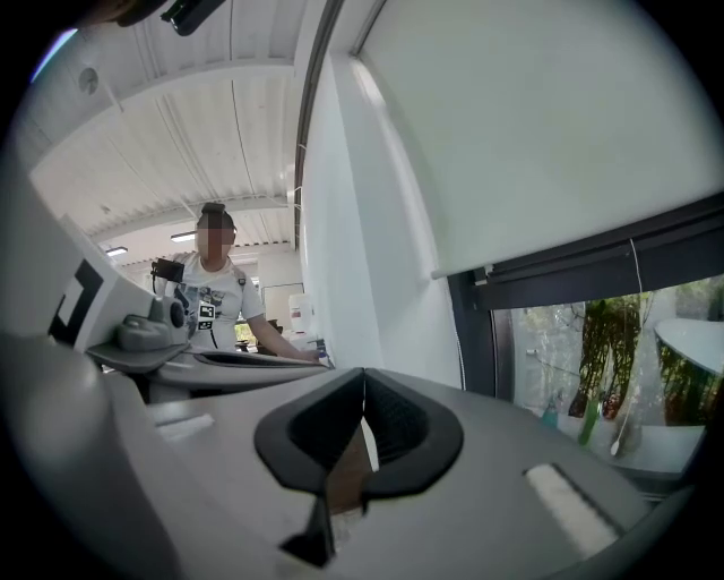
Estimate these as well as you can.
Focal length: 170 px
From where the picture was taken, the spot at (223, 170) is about 1.499 meters away.
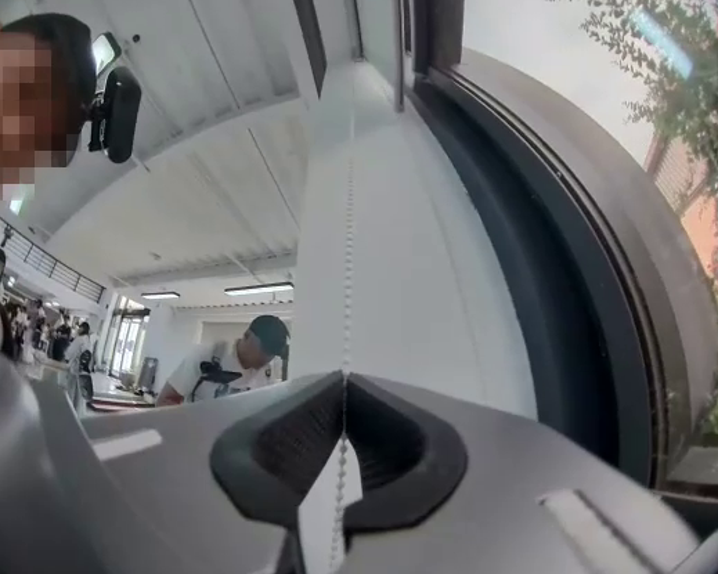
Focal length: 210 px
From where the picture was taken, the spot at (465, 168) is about 0.245 meters away.
